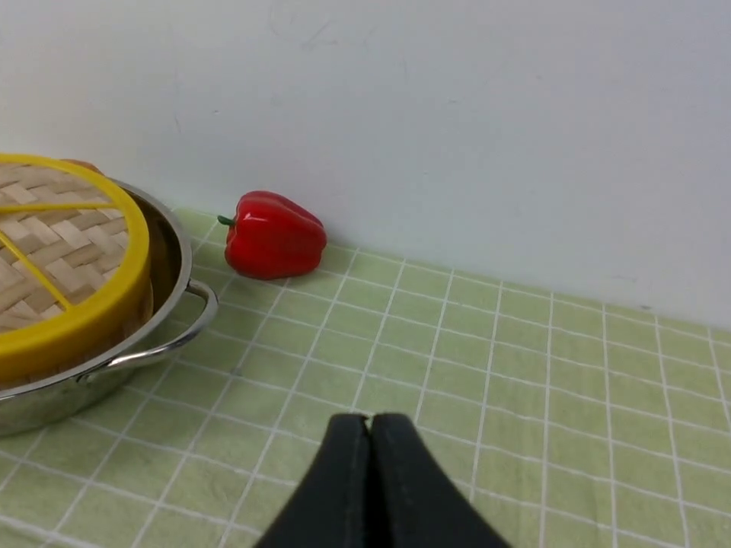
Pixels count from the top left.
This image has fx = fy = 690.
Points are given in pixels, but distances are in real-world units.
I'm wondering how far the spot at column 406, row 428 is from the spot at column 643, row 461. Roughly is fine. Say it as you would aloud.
forty-six centimetres

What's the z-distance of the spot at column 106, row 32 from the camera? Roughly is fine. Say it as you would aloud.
sixty-one centimetres

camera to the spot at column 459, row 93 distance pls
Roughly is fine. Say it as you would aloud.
fifty-eight centimetres

